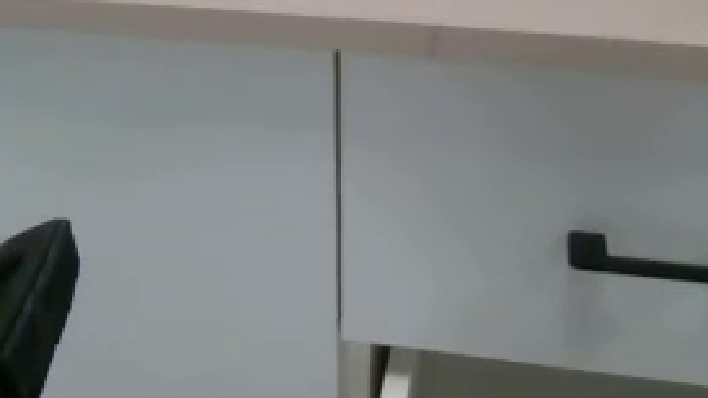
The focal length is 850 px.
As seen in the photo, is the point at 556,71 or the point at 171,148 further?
the point at 171,148

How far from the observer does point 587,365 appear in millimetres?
545

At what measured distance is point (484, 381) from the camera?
2.474ft

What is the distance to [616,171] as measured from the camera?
0.463 meters

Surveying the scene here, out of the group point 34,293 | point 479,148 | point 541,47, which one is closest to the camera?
point 34,293

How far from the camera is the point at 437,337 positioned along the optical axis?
21.67 inches

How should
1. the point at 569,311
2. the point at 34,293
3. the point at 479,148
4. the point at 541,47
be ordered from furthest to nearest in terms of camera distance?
the point at 569,311
the point at 479,148
the point at 541,47
the point at 34,293

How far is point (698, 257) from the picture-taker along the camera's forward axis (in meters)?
0.483

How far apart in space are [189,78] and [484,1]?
6.36 inches

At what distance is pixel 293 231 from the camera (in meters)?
0.521

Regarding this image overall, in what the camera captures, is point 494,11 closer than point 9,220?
Yes

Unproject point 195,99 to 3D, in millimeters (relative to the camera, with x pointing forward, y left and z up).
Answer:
(478, 89, 54)

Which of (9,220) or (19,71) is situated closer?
(19,71)

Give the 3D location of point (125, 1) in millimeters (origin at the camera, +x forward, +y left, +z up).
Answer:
(437, 115, 98)

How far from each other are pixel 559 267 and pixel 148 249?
0.852 feet

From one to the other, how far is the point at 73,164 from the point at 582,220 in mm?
304

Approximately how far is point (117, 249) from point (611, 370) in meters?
0.331

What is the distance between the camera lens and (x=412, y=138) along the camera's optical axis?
471mm

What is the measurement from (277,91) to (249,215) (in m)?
0.089

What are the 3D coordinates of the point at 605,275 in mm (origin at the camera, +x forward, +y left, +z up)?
(501, -149, -46)

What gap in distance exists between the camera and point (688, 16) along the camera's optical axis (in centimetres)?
42.9

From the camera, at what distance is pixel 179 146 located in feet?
1.633

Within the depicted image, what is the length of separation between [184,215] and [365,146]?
0.129 metres
